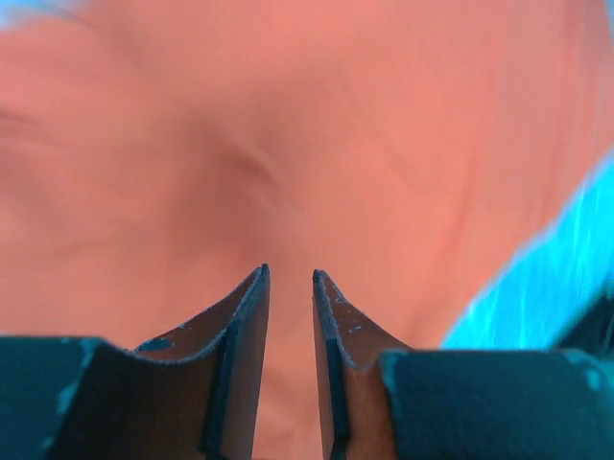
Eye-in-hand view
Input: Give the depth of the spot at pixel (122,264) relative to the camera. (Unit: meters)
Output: Approx. 0.203 meters
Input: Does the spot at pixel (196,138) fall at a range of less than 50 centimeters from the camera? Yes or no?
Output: Yes
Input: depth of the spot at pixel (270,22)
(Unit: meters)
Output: Approx. 0.219 meters
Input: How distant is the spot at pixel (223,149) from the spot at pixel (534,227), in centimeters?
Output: Approx. 31.3 centimeters
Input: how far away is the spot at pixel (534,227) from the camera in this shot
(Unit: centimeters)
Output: Approx. 36.4 centimeters
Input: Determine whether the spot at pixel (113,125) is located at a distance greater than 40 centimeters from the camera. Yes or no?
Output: No
